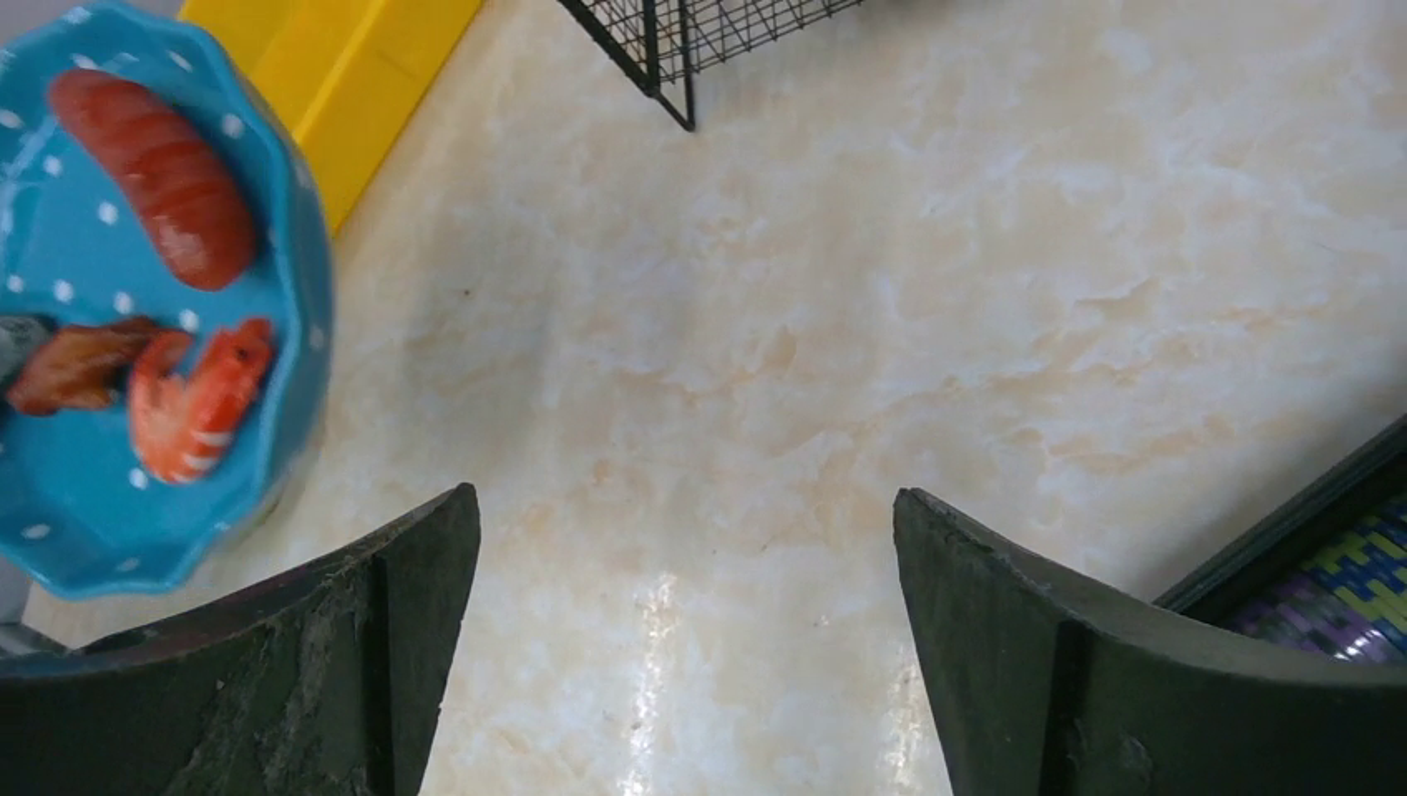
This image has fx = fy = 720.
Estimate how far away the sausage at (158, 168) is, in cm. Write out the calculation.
Actual size ≈ 2.8 cm
Edge pixels: (124, 195), (201, 137)
Size in pixels = √((201 − 124)² + (195 − 137)²) = 96 px
Depth = focal length × actual size ÷ size in pixels = 720 × 2.8 ÷ 96 = 21.0 cm
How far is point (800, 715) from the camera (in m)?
0.30
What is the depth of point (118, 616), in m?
0.56
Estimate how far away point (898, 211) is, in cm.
32.3
